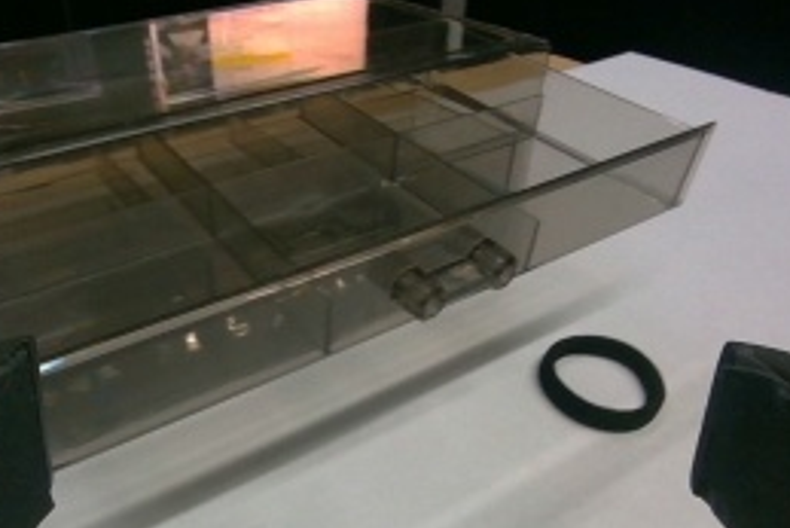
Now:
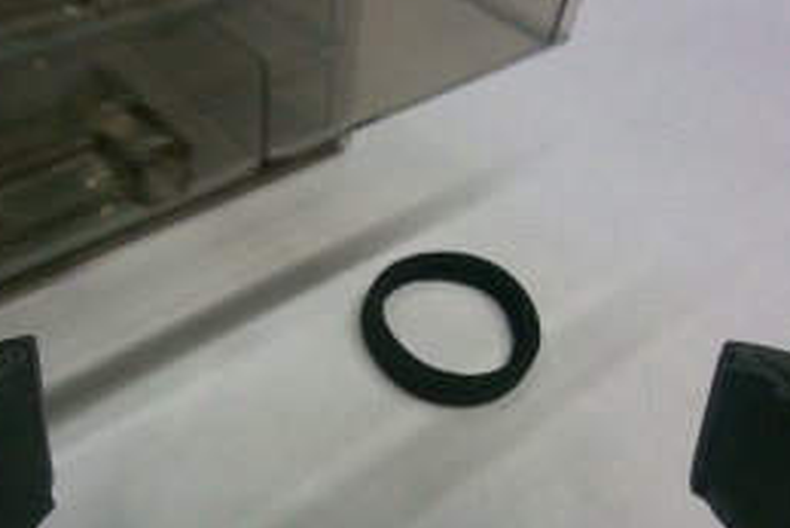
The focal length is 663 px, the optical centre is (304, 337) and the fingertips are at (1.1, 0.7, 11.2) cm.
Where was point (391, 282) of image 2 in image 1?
[556, 354]
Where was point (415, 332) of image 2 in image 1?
[579, 384]
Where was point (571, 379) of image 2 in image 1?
[688, 419]
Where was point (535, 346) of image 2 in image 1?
[662, 397]
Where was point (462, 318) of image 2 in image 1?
[609, 377]
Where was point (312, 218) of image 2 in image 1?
[491, 312]
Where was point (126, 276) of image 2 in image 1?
[371, 345]
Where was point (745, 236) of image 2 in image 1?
out of view
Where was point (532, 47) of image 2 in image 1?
[661, 209]
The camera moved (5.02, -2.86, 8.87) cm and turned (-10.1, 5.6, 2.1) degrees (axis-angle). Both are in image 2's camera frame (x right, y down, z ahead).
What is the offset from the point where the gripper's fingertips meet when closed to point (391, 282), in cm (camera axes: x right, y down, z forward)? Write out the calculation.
In image 1: (556, 354)
Lens distortion: small
With the camera's turn undone = (556, 354) rotated by (10.1, -5.6, -2.1) degrees = (485, 230)
Parallax in x = 485 − 391 = 94 px
Pixels from centre = 485 − 304 = 181 px
Depth = (focal length × move right − pixels from centre × move ahead) ÷ parallax = (663 × 5.02 − 181 × 8.87) ÷ 94 = (3328.26 − 1605.47) ÷ 94 = 1722.79 ÷ 94 = 18.3 cm
Right of the camera = (x − centre x) × depth ÷ focal length = (391 − 304) × 18.3 ÷ 663 = 2.4 cm
Down from the camera = (y − centre y) × depth ÷ focal length = (282 − 337) × 18.3 ÷ 663 = -1.5 cm
Offset = (right, down, depth) − fingertips = (2.4, -1.5, 18.3) − (1.1, 0.7, 11.2) = (1.3, -2.2, 7.1) cm
Between the fingers? no
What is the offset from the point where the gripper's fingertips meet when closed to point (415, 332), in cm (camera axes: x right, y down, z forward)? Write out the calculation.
In image 1: (579, 384)
Lens distortion: small
With the camera's turn undone = (579, 384) rotated by (10.1, -5.6, -2.1) degrees = (506, 258)
Parallax in x = 506 − 415 = 91 px
Pixels from centre = 506 − 304 = 202 px
Depth = (focal length × move right − pixels from centre × move ahead) ÷ parallax = (663 × 5.02 − 202 × 8.87) ÷ 91 = (3328.26 − 1791.74) ÷ 91 = 1536.52 ÷ 91 = 16.9 cm
Right of the camera = (x − centre x) × depth ÷ focal length = (415 − 304) × 16.9 ÷ 663 = 2.8 cm
Down from the camera = (y − centre y) × depth ÷ focal length = (332 − 337) × 16.9 ÷ 663 = -0.1 cm
Offset = (right, down, depth) − fingertips = (2.8, -0.1, 16.9) − (1.1, 0.7, 11.2) = (1.7, -0.8, 5.7) cm
Between the fingers? no
